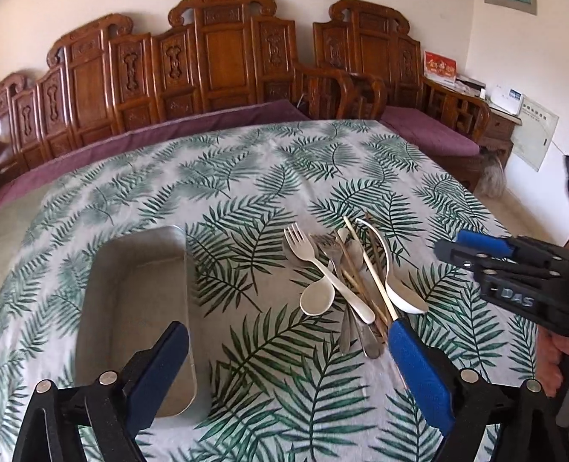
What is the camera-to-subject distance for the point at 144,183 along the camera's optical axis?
1.510 feet

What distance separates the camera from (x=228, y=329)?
248mm

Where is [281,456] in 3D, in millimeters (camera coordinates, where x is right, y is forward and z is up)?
(-3, 156, -183)

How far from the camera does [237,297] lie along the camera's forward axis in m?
0.277

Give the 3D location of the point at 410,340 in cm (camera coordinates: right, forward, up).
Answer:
(5.2, 9.2, -4.5)

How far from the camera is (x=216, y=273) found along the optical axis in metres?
0.301

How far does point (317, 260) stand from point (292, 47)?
1.236 metres

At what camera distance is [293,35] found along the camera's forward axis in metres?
1.048

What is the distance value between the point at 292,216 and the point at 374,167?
235 millimetres

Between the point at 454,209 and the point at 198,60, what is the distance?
1.213m

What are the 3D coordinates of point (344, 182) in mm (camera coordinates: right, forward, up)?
(105, 451, 87)

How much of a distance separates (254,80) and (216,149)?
79.3cm

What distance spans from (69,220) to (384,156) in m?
0.674

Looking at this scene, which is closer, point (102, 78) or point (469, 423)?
point (469, 423)

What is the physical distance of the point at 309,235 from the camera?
0.346m

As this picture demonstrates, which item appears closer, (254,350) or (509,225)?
(254,350)

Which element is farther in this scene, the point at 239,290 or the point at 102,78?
the point at 102,78

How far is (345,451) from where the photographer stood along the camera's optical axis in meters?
0.157

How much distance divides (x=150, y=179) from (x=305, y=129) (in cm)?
39.7

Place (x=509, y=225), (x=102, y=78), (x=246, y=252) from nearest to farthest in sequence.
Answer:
(x=246, y=252), (x=102, y=78), (x=509, y=225)

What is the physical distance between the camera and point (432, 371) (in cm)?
7.2

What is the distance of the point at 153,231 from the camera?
0.921 ft

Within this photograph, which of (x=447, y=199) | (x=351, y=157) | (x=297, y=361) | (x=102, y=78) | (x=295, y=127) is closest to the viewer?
(x=297, y=361)
